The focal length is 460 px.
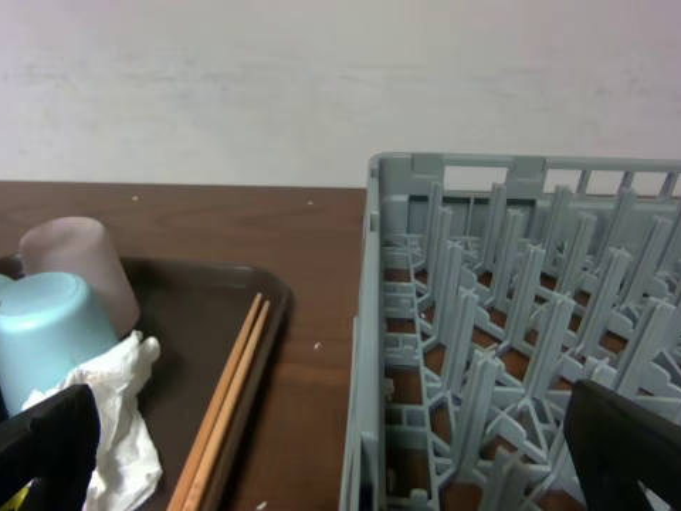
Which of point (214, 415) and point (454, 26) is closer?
point (214, 415)

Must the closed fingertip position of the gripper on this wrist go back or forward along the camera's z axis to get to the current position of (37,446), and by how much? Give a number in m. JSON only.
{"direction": "back", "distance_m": 0.024}

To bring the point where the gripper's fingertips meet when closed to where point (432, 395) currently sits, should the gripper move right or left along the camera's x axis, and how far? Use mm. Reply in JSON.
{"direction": "right", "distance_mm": 60}

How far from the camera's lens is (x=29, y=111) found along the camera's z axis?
0.58 metres

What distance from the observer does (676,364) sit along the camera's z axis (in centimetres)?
31.6

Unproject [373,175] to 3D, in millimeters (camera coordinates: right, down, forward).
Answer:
(28, -68, 394)

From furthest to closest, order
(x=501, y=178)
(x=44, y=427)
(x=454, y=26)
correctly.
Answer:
1. (x=501, y=178)
2. (x=454, y=26)
3. (x=44, y=427)

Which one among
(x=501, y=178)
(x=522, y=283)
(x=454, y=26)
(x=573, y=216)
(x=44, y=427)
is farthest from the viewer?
(x=501, y=178)

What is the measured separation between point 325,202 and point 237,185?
0.427 feet

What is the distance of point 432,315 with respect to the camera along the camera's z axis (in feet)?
1.24

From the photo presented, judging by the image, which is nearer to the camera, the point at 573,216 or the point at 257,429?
the point at 257,429

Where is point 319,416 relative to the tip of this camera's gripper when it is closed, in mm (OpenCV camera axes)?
(-11, 69, 200)

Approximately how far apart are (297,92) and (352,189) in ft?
0.45

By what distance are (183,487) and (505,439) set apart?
180 millimetres

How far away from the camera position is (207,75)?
1.792 ft

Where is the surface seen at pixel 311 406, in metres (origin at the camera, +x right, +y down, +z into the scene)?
(-0.019, 0.099, 0.301)

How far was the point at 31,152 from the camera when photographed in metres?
0.61

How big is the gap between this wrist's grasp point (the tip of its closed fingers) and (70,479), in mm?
49

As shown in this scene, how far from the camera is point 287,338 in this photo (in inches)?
14.08

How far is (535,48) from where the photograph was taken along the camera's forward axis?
1.683 ft

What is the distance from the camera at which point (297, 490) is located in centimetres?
25.1

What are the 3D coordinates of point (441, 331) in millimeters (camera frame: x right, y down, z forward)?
(75, 56, 341)

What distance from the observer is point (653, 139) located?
55.4 cm

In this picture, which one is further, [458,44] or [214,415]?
[458,44]

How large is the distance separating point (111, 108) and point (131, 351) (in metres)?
0.42

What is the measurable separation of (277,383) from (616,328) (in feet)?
0.85

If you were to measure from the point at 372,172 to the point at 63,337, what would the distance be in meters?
0.26
